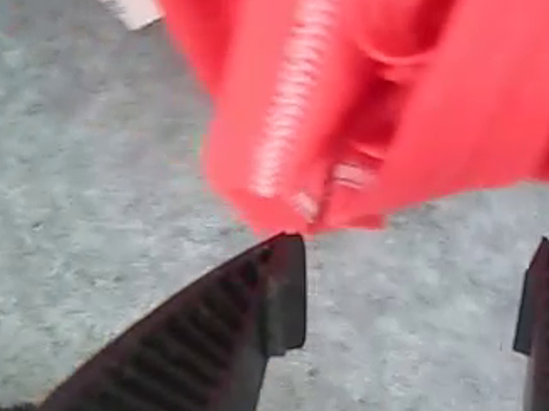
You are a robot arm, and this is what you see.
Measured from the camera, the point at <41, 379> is 25.4cm away.
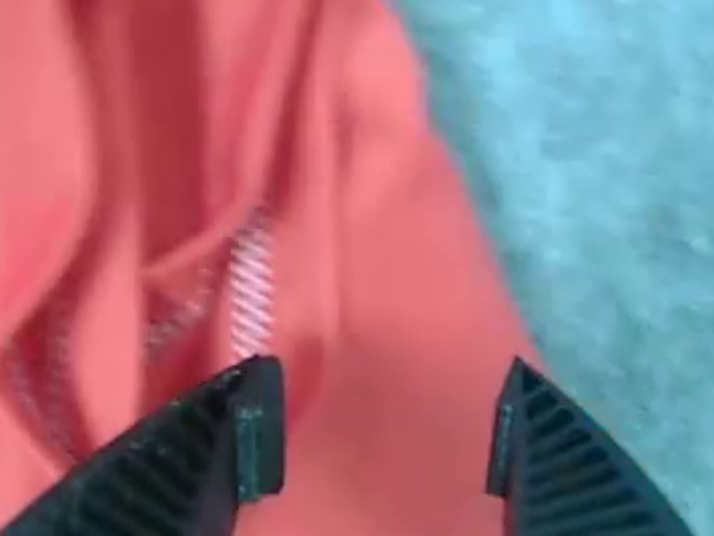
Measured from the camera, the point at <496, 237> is 16.5cm away.
